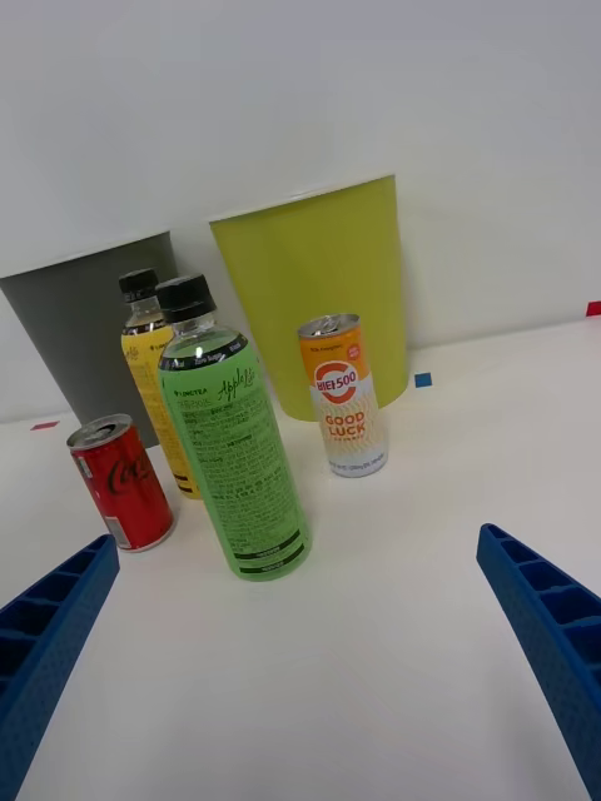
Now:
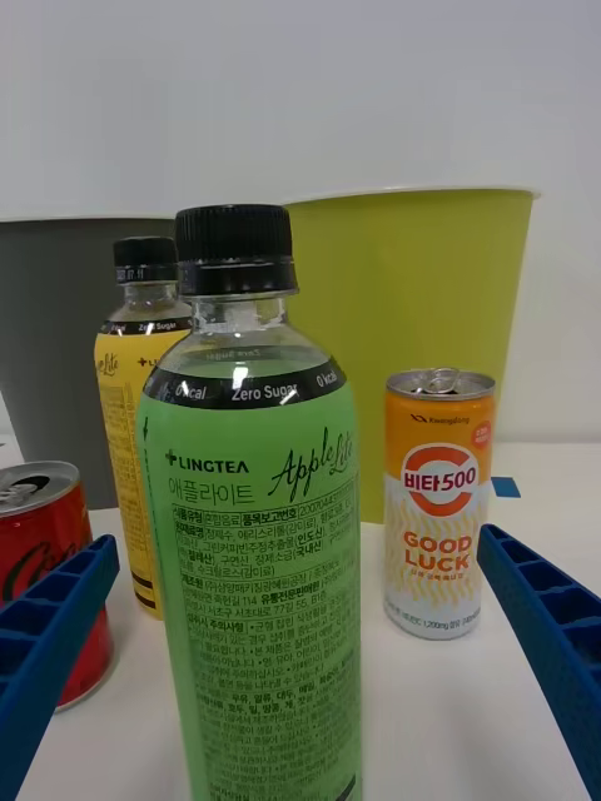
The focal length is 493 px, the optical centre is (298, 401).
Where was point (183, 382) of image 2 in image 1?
[175, 360]
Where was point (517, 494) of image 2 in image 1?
[430, 383]
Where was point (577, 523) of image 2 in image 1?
[464, 395]
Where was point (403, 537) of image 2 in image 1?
[326, 420]
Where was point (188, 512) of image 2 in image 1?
[188, 414]
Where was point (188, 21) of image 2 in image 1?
[122, 73]
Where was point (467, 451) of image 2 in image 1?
[346, 362]
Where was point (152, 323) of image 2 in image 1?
[152, 323]
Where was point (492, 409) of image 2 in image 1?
[358, 336]
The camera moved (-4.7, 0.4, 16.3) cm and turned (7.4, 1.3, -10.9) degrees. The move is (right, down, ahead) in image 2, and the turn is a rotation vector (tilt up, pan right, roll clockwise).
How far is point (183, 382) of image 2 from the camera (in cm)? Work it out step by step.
Same point in image 1: (175, 360)
Lens distortion: small
Corrected for the turn = (175, 360) rotated by (-7.4, -1.3, 10.9) degrees = (168, 400)
Disparity in y = 400 - 382 = 18 px
Pixels from centre = 400 - 401 = -1 px
Depth = (focal length * move down - pixels from centre * move ahead) / disparity = (493 * 0.4 - (-1) * 16.3) / 18 = (197.2 - (-16.3)) / 18 = 213.5 / 18 = 11.9 cm
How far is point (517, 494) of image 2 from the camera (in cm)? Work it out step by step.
Same point in image 1: (430, 383)
Lens distortion: small
Corrected for the turn = (430, 383) rotated by (-7.4, -1.3, 10.9) degrees = (414, 471)
Disparity in x = 414 - 517 = -103 px
Pixels from centre = 414 - 298 = 116 px
Depth = (focal length * move right - pixels from centre * move ahead) / disparity = (493 * (-4.7) - 116 * 16.3) / (-103) = (-2317.1 - 1890.8) / (-103) = -4207.9 / (-103) = 40.9 cm
